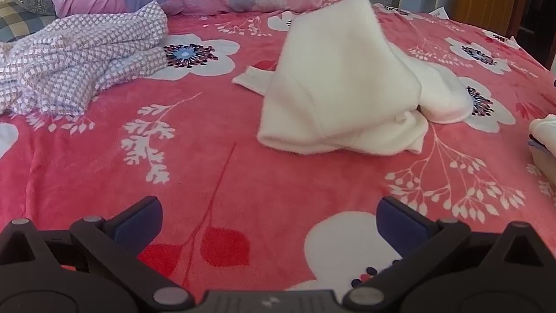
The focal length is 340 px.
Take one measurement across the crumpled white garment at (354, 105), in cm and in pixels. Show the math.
True span ≈ 21.8 cm
Opposite edges: (287, 36), (400, 152)
Span in pixels = √((400 − 287)² + (152 − 36)²) = 162 px
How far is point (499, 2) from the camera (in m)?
2.091
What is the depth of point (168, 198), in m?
0.339
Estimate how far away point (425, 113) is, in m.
0.510
